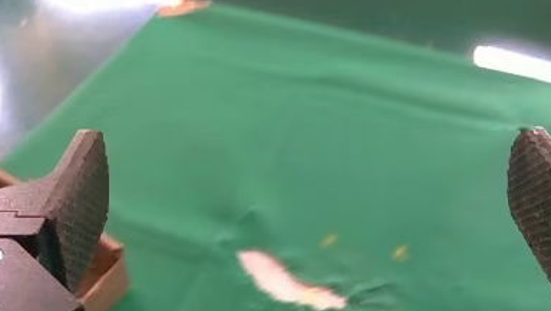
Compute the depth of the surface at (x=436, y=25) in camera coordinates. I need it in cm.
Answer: 227.3
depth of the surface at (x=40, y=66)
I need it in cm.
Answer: 208.2
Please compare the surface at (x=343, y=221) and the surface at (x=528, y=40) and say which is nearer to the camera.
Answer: surface at (x=343, y=221)
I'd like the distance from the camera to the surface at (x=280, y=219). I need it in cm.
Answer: 58.4
